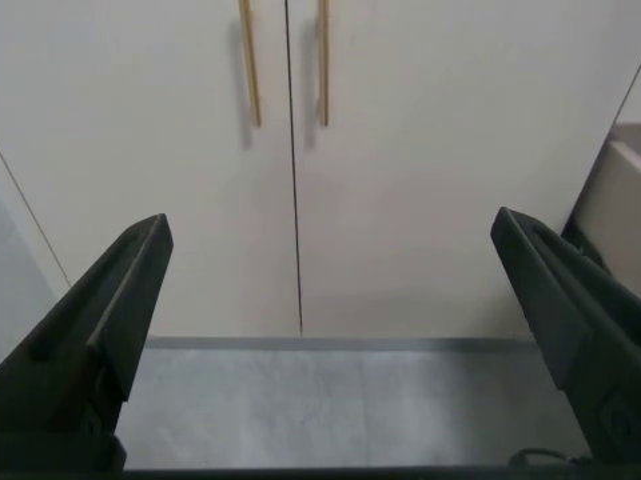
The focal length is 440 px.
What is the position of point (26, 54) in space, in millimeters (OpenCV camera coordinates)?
(-342, -216, 477)

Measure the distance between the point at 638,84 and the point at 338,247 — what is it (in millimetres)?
430

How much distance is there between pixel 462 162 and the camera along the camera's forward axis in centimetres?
57.9

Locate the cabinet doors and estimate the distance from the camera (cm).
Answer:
(291,120), 53.9 cm

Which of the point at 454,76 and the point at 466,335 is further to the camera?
the point at 466,335

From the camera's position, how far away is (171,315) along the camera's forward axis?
0.77m

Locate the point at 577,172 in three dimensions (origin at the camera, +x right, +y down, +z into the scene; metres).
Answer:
(0.347, -0.091, 0.590)

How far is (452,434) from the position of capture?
788 mm

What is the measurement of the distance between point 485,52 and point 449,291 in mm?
393

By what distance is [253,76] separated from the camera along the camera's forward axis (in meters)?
0.47

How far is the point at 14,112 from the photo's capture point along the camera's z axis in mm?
521

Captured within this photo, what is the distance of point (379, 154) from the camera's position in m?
0.57

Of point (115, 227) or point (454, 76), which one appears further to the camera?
point (115, 227)

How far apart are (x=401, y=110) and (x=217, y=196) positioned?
0.28 meters

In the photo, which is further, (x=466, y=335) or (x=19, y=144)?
(x=466, y=335)

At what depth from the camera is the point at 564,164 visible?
0.58 metres

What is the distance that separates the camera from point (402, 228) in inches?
25.69

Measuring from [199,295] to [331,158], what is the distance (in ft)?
1.14
